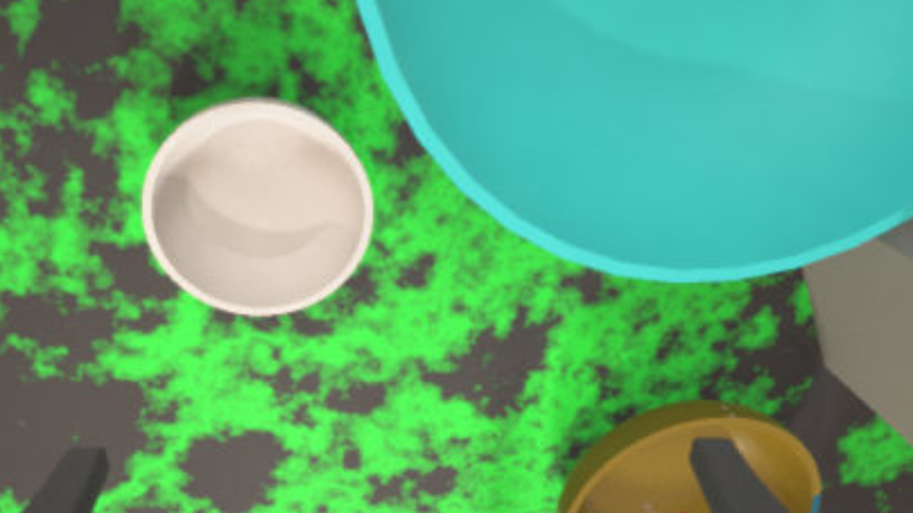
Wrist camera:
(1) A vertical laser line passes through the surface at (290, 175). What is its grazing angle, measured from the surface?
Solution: 90 deg
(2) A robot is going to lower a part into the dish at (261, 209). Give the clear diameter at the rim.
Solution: 47mm
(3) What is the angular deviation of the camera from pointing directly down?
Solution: 27 deg
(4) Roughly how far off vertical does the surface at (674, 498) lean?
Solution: 90 deg
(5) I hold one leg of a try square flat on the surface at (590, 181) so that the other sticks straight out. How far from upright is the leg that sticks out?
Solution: 51 deg
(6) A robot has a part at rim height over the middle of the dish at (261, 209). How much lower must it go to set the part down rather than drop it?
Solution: 15mm
